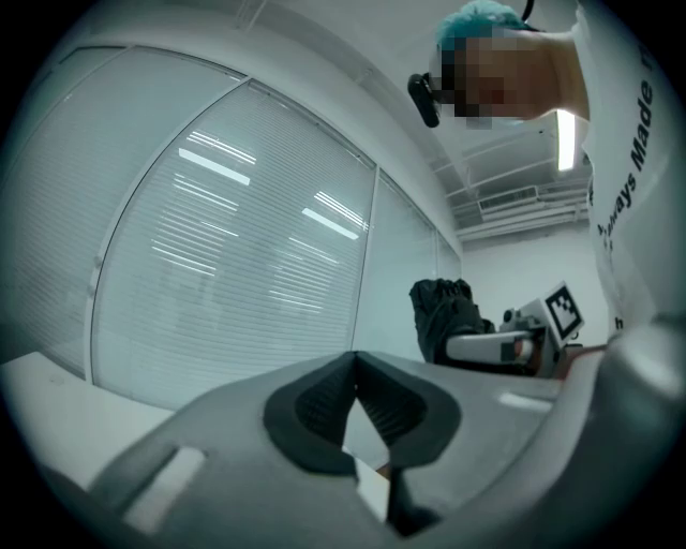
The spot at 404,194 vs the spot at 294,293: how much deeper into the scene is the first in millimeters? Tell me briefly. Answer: By about 868 millimeters.
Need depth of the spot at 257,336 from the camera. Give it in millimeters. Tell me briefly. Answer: Depth: 723 millimeters.
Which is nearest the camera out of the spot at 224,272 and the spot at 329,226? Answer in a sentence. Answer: The nearer one is the spot at 224,272.
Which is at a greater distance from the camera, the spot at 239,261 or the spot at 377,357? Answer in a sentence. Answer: My answer is the spot at 239,261.
